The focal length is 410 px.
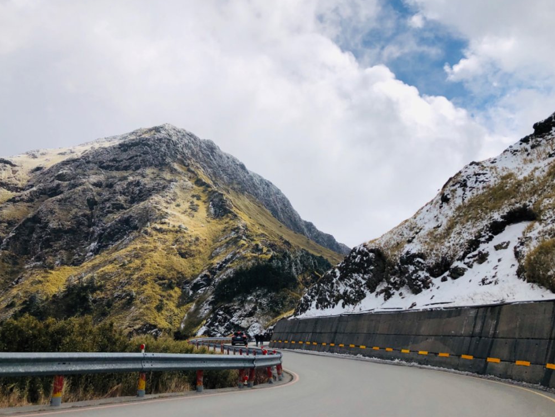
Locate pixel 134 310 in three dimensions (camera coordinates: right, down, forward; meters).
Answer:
(-27.08, 19.42, 77.65)

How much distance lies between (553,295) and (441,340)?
183 inches

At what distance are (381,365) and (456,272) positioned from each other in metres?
8.77

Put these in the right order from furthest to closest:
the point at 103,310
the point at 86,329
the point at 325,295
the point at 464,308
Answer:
the point at 103,310
the point at 325,295
the point at 464,308
the point at 86,329

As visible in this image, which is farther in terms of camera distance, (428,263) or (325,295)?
(325,295)

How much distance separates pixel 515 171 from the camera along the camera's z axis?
29.1 m

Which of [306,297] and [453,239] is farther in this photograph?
[306,297]

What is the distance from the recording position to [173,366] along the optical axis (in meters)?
8.39

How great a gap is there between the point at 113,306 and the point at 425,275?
68729 mm

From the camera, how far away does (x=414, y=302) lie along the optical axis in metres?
25.3

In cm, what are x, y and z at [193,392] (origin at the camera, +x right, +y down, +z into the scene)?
(-190, 415, 922)

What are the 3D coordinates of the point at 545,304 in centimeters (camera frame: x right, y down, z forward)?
(838, 298, 1286)

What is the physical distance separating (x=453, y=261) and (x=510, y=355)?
1252cm

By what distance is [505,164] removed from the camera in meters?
30.9

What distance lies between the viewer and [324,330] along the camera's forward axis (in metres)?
29.5

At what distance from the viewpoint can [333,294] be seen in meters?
35.5

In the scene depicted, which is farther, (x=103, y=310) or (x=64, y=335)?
(x=103, y=310)

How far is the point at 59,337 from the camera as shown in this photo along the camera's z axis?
9.91 meters

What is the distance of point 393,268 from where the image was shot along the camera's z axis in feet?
98.4

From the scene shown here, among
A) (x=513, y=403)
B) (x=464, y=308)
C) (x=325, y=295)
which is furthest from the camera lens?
(x=325, y=295)

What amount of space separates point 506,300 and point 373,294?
13550mm

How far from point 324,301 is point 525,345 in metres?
24.7

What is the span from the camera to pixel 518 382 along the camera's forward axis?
12.5 m
